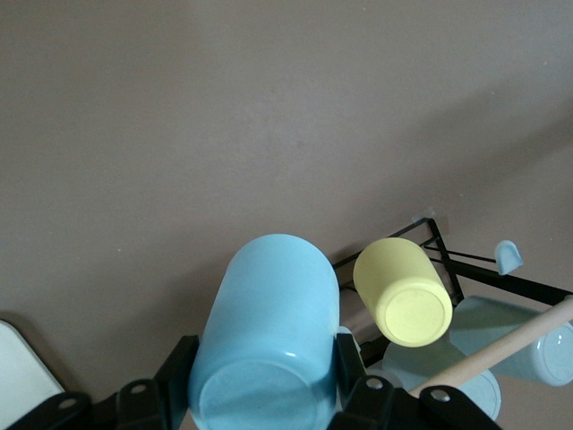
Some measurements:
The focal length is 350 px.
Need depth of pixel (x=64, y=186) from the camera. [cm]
35.1
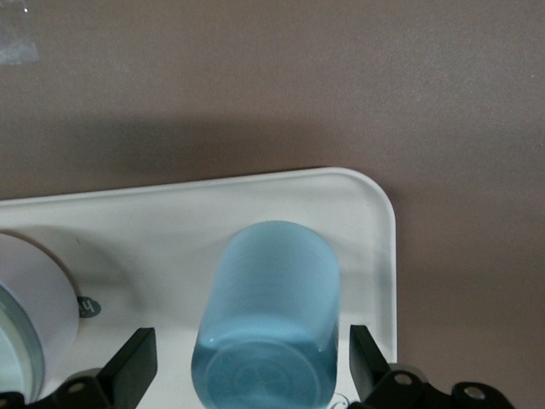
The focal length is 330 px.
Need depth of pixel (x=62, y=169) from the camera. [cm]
19.2
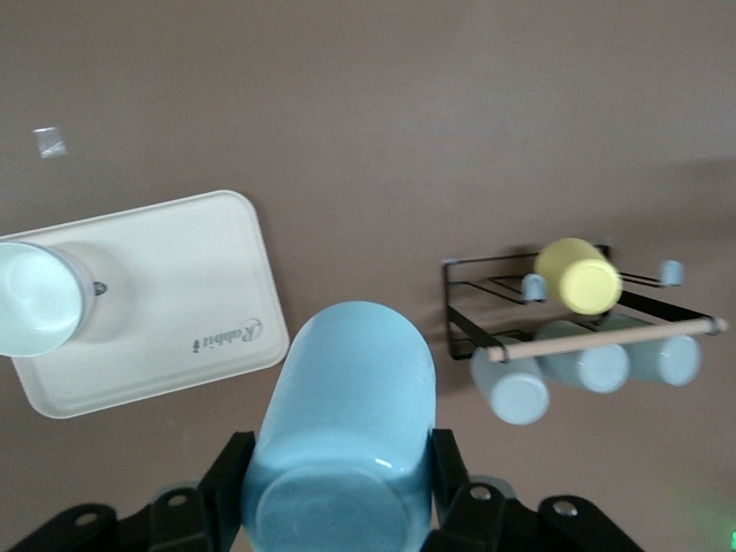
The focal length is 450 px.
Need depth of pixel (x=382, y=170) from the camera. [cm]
53.9
